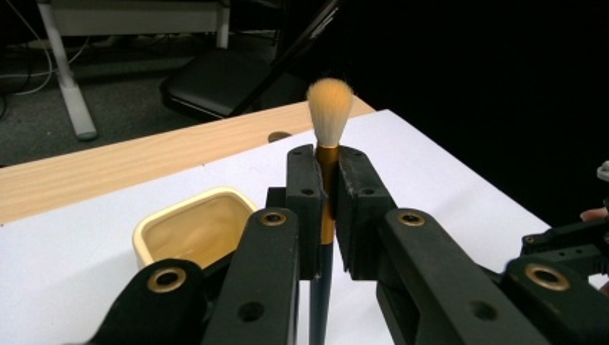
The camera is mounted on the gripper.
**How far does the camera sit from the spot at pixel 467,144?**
The spot at pixel 467,144 is at a depth of 104.1 centimeters.

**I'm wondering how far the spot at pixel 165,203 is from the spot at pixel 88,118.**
The segment joining the spot at pixel 88,118 and the spot at pixel 165,203 has a length of 120.1 centimeters.

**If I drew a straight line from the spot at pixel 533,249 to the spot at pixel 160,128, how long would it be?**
The distance separating the spot at pixel 533,249 and the spot at pixel 160,128 is roughly 141.7 centimeters.

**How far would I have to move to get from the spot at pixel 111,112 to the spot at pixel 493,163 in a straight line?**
The segment joining the spot at pixel 111,112 and the spot at pixel 493,163 has a length of 152.4 centimeters.

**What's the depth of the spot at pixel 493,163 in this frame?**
In this image, the depth of the spot at pixel 493,163 is roughly 98.6 centimeters.

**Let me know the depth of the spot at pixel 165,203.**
The camera sees the spot at pixel 165,203 at a depth of 34.3 centimeters.

